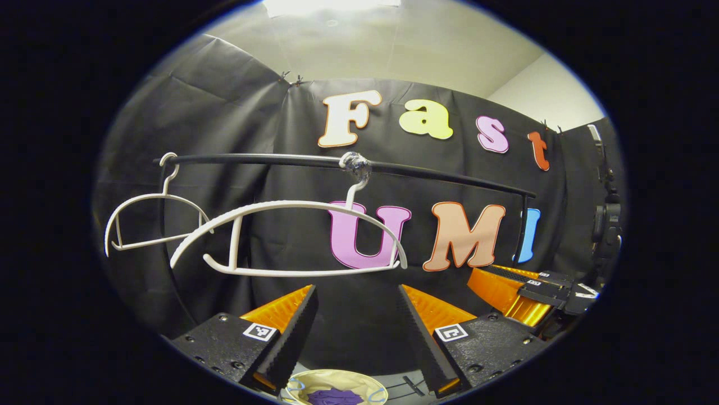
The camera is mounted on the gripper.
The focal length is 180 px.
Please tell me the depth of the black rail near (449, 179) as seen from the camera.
approx. 27.0 centimeters
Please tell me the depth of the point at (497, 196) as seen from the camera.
approx. 53.2 centimeters
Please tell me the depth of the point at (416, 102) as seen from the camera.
approx. 66.8 centimeters
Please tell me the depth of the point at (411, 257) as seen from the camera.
approx. 57.0 centimeters
